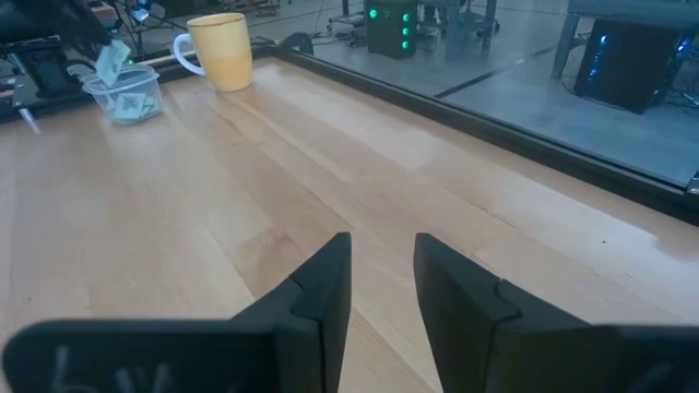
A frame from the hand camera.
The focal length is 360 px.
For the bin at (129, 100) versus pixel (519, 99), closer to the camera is the bin at (129, 100).
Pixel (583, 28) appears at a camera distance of 260.8 centimetres.
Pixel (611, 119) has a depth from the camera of 226.7 centimetres.
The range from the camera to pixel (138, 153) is 42.9 centimetres.
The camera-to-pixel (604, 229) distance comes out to 27.3 centimetres.
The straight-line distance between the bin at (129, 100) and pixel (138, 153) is 10.3 centimetres.
